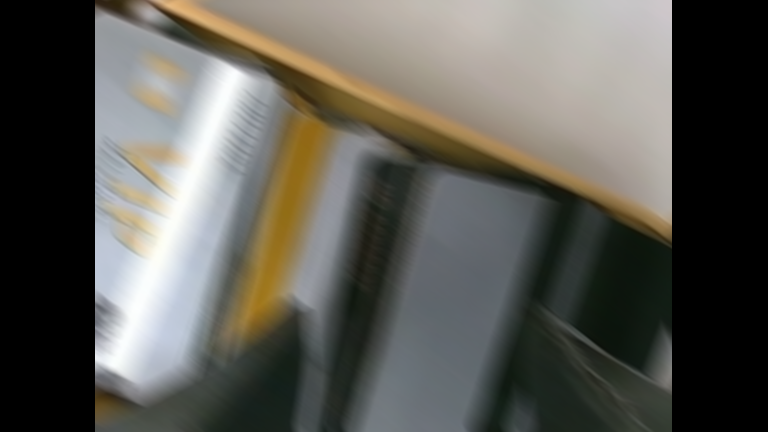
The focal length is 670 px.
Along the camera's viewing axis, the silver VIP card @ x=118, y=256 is 15.4 centimetres out.
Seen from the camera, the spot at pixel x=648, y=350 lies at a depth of 13.7 centimetres.
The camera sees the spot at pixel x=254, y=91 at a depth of 15.1 centimetres.
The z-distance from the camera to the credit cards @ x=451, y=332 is 16.0 centimetres.
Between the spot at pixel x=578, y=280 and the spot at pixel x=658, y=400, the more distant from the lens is the spot at pixel x=578, y=280.
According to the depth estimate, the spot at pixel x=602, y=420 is 8.2 centimetres from the camera.
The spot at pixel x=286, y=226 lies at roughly 15.8 centimetres from the camera.
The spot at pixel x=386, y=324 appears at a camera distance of 16.0 centimetres.
